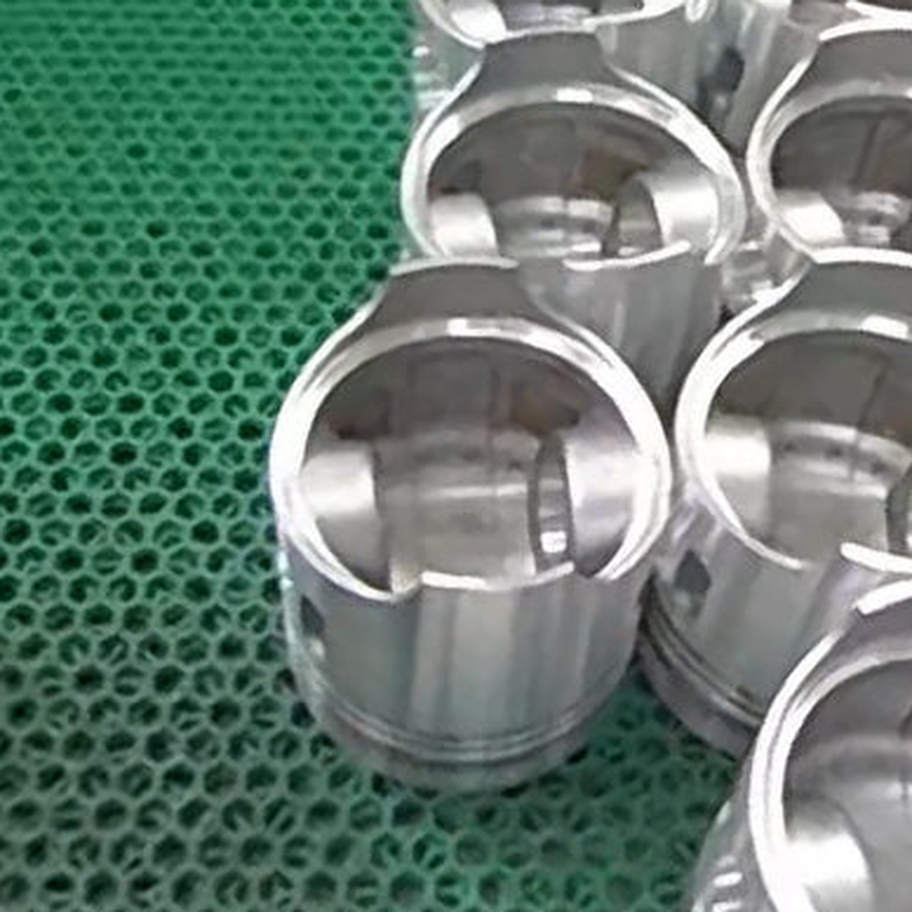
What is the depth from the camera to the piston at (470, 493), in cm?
42.5
